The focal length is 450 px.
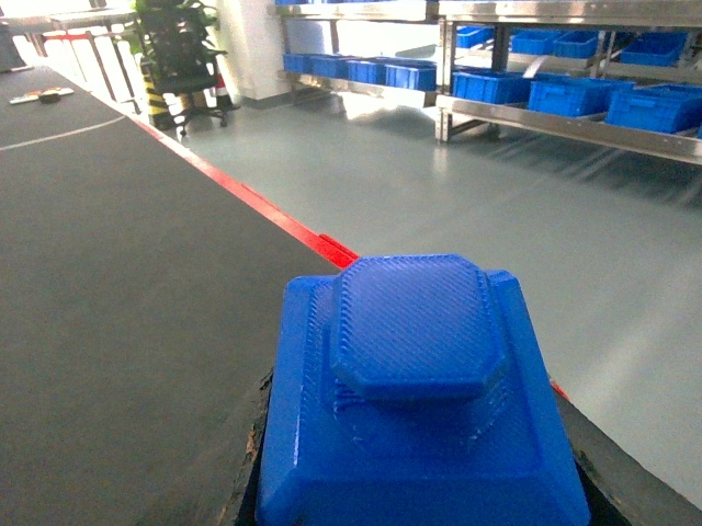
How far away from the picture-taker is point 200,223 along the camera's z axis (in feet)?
2.38

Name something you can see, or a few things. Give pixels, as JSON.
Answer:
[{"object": "potted plant", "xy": [207, 20]}]

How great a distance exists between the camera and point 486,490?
0.197ft

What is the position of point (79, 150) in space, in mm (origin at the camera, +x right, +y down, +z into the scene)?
(-693, -305, 1090)

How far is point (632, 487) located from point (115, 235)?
0.79 m

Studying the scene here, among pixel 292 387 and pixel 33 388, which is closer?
pixel 292 387

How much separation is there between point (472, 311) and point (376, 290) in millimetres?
15

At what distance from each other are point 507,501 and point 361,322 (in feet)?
0.10

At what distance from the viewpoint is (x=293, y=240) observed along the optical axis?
0.65 metres

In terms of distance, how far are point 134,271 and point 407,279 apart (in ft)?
2.07

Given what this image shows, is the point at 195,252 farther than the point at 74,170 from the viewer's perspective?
No

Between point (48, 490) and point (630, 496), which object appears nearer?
point (630, 496)

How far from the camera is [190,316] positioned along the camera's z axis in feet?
1.71

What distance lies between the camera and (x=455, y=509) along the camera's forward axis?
0.06 metres

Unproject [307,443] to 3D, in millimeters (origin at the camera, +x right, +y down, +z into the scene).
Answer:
(-7, 24, 63)

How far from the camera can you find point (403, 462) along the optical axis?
0.06m

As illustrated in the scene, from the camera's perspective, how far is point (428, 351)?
0.205ft

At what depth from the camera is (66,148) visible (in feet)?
3.66
